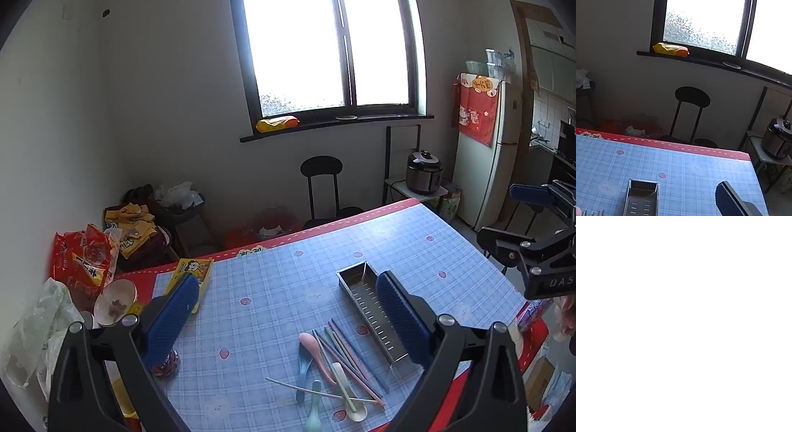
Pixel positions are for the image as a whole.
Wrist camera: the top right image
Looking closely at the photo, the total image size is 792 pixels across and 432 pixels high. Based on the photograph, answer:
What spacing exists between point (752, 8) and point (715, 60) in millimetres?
564

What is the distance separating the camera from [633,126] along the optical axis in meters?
1.43

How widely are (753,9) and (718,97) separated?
802 millimetres

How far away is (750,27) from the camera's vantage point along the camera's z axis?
1.32 metres

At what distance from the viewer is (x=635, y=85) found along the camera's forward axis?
1362mm

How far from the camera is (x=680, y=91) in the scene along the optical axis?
1265mm

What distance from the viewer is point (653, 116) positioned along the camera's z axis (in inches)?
58.61

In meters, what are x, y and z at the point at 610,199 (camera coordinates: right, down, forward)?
(-0.209, 0.269, 0.457)

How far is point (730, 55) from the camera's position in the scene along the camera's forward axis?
143.4cm

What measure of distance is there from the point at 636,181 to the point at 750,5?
146.0 cm

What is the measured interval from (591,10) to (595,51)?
1.060ft

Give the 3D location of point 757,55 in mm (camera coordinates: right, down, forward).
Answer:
(666, -460, 1476)

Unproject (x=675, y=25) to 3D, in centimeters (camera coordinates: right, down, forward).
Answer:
(-3.4, -63.2, 131.0)

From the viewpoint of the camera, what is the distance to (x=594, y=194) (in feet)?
1.49

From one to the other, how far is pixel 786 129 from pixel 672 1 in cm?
126.4

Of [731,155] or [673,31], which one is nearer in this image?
[731,155]

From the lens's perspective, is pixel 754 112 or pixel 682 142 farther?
pixel 754 112

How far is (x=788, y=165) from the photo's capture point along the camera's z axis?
4.489 feet

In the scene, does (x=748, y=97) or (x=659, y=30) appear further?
(x=748, y=97)

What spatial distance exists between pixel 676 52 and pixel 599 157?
92.7cm

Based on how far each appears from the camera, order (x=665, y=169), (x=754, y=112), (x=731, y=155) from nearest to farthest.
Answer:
1. (x=665, y=169)
2. (x=731, y=155)
3. (x=754, y=112)

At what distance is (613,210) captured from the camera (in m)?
0.43

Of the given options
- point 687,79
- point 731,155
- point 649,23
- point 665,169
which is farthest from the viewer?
point 687,79
